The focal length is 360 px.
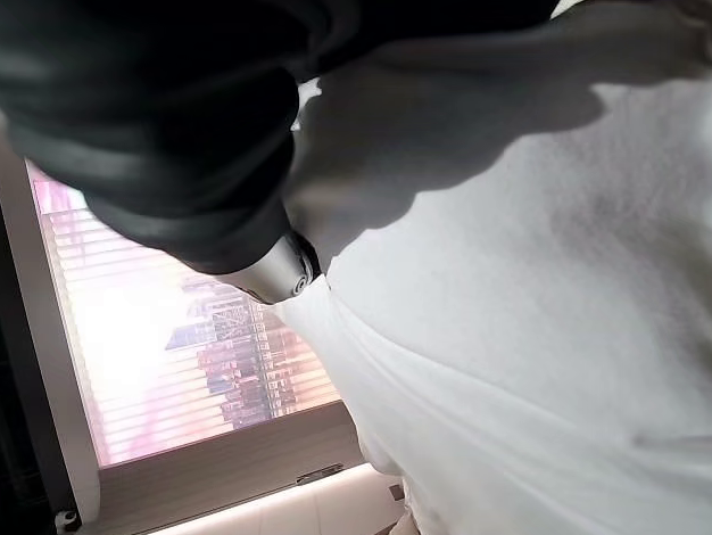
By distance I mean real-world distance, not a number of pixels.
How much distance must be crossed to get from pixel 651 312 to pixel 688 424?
1.31 inches

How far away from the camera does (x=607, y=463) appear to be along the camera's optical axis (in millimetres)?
105

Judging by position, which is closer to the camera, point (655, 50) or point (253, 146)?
point (253, 146)

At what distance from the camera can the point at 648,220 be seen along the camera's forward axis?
10.6cm

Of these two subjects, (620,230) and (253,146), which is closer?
(253,146)

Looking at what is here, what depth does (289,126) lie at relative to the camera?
0.069 metres

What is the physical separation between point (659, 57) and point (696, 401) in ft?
0.337

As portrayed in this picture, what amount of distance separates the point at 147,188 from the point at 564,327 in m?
0.104

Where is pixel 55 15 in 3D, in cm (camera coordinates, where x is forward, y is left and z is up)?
(4.1, 3.4, 2.9)

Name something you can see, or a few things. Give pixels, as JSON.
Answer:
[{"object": "duvet", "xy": [540, 337]}]

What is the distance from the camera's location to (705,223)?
0.106 m

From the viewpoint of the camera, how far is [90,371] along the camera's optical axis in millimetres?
1243

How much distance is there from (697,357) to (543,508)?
2.43 inches

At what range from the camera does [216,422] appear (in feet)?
4.639

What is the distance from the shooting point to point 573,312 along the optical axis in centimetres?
10.1

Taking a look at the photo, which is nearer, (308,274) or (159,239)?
(159,239)

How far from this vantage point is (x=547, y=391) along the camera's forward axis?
0.101 m

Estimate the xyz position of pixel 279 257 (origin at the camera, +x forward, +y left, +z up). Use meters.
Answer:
(0.087, 0.019, 0.002)
